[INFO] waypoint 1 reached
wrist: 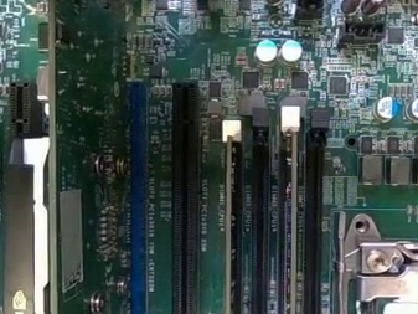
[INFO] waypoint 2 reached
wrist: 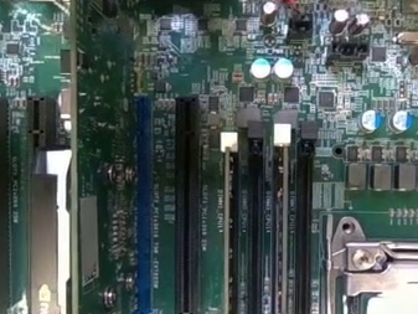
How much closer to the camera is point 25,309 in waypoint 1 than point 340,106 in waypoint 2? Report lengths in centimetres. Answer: 8.0
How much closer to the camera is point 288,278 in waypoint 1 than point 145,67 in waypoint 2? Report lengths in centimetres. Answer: 3.2
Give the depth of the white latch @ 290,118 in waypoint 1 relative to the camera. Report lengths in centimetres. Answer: 16.8
